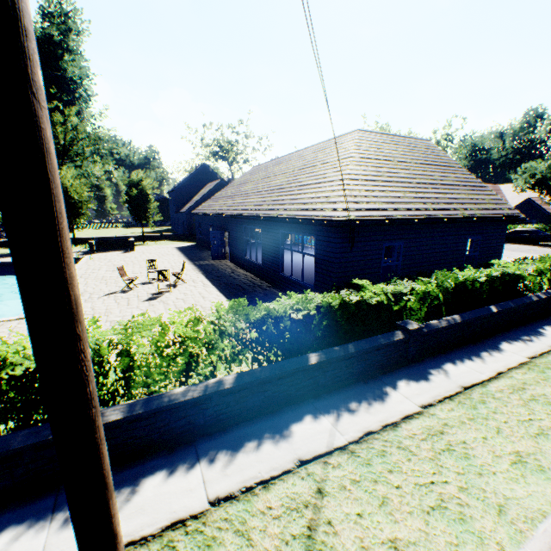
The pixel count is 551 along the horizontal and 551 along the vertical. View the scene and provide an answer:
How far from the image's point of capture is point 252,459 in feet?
13.7

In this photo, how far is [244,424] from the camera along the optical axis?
4852mm

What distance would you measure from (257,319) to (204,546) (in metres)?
3.27

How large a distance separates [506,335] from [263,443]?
8090 mm

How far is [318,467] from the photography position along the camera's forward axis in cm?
403

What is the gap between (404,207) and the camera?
10.2 meters

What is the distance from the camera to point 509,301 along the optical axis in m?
8.91

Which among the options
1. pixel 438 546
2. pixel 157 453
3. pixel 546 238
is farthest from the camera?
pixel 546 238

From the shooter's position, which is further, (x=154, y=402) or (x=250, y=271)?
(x=250, y=271)

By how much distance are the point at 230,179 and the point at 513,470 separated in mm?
52307

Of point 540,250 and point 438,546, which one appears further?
point 540,250

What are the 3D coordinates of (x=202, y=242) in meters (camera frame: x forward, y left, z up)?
(28.48, 7.52, 3.43)

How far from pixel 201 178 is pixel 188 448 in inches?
1859

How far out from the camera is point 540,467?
13.1 feet

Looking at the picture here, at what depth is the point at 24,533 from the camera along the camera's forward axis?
322cm

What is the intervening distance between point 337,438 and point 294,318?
232 cm

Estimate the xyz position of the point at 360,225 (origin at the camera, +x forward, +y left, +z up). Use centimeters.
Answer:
(872, -268, 159)

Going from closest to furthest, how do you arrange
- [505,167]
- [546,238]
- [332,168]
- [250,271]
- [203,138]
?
[332,168] → [250,271] → [546,238] → [203,138] → [505,167]

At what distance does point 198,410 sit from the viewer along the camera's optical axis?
465 cm

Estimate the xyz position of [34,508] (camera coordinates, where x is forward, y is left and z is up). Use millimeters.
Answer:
(3490, 3059, -2950)

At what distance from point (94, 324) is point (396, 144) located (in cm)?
1570

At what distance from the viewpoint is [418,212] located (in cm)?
1032

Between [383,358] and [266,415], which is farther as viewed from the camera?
[383,358]
